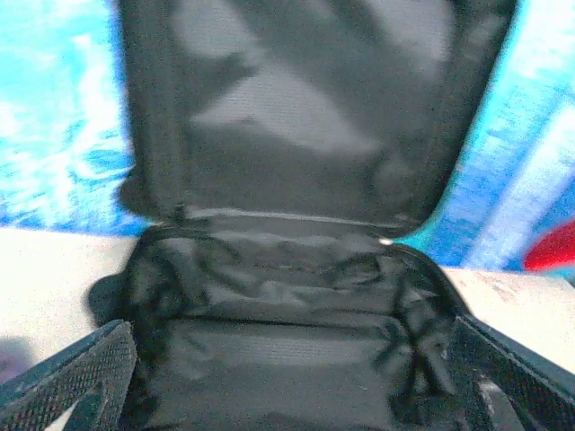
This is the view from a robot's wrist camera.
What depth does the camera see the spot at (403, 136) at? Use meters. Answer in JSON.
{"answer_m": 0.416}
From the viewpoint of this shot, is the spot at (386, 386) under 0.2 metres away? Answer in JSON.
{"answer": false}
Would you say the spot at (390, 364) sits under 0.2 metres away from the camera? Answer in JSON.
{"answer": false}
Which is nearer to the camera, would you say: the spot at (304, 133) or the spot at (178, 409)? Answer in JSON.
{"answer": "spot at (178, 409)"}
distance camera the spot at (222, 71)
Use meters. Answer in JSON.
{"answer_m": 0.355}
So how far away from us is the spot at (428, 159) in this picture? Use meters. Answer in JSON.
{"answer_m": 0.431}
